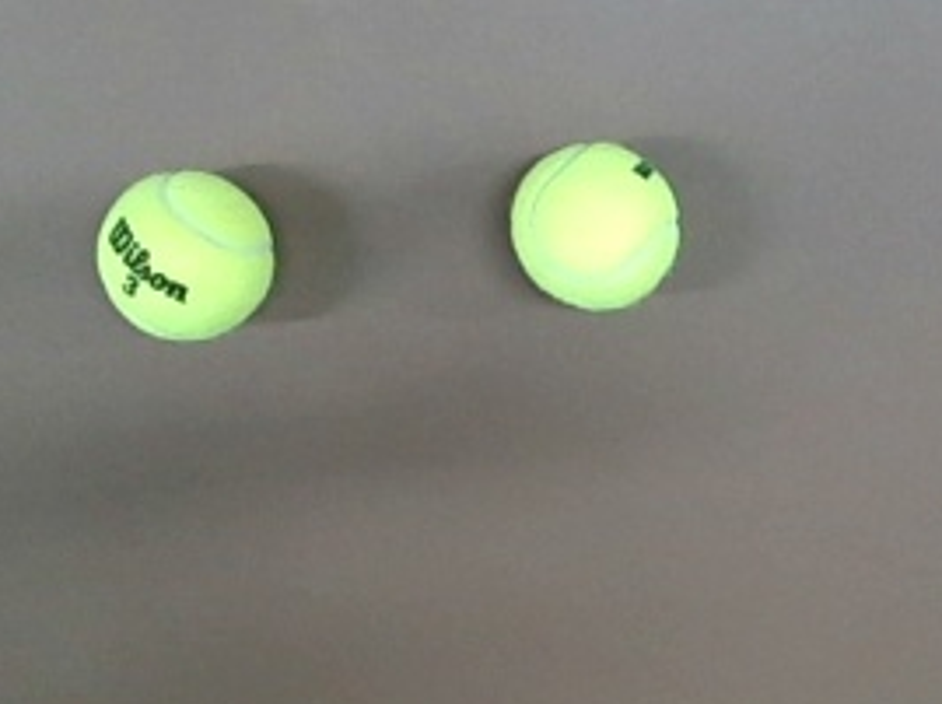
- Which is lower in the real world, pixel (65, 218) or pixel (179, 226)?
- Pixel (65, 218) is lower.
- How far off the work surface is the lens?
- It's 57.6 centimetres up.
